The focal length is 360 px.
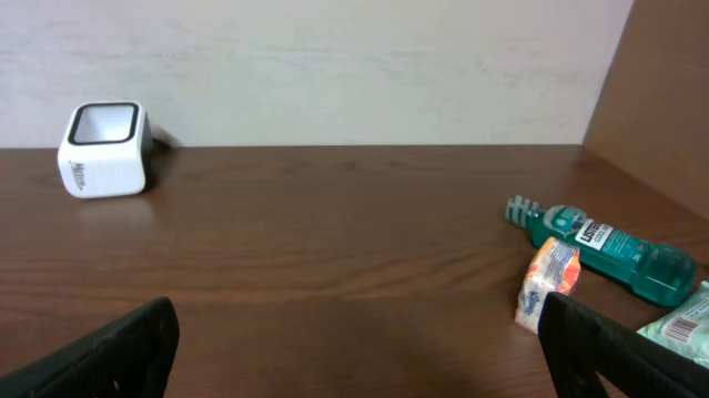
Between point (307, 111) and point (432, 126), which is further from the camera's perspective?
point (432, 126)

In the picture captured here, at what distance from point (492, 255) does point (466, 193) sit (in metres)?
0.135

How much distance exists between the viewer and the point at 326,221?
42.8 cm

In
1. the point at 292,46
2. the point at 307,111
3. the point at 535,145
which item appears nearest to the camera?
the point at 292,46

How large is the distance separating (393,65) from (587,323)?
54.0 cm

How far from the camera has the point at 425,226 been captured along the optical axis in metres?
0.432

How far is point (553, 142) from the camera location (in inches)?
26.92

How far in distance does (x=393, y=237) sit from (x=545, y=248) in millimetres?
153

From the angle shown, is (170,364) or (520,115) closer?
(170,364)

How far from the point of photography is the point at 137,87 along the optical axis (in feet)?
1.718

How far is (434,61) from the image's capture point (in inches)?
22.47

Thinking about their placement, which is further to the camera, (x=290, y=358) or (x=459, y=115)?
(x=459, y=115)

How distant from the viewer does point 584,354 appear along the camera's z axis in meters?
0.080

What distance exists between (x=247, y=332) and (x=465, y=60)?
1.680ft

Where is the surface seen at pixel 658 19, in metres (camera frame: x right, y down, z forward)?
(0.456, -0.270, 0.538)

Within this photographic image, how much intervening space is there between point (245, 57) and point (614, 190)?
1.917 ft

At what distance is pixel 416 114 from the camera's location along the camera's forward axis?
0.613m

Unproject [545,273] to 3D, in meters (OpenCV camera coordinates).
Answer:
(0.156, 0.061, 0.293)

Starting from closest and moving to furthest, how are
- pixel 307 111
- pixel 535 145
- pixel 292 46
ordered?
pixel 292 46, pixel 307 111, pixel 535 145

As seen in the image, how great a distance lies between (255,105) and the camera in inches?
22.23

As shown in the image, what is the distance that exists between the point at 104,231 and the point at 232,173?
6.93 inches

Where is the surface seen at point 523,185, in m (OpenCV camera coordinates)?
(0.252, -0.020, 0.538)

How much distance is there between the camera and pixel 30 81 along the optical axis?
49.9cm
